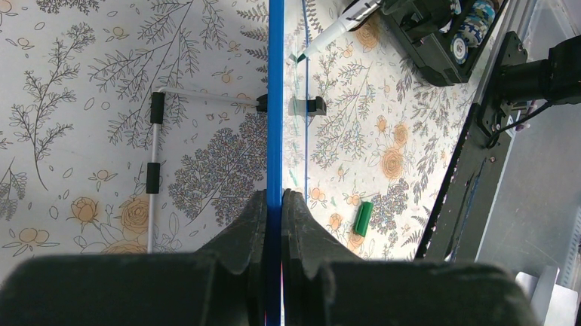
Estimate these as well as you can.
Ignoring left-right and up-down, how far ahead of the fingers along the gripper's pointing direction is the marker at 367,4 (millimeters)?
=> about 112 mm
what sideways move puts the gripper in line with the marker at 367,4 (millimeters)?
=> right: 52 mm
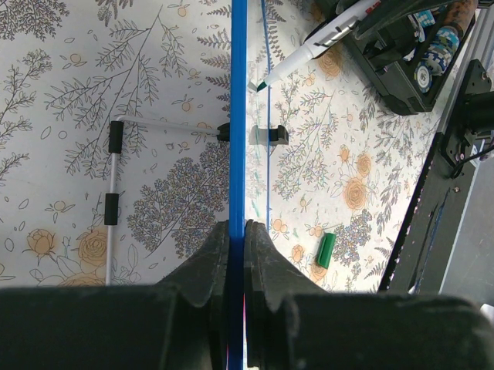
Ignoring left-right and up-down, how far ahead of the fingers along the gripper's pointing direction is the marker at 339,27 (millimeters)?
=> about 93 mm
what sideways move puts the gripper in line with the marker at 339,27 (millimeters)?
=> right: 50 mm
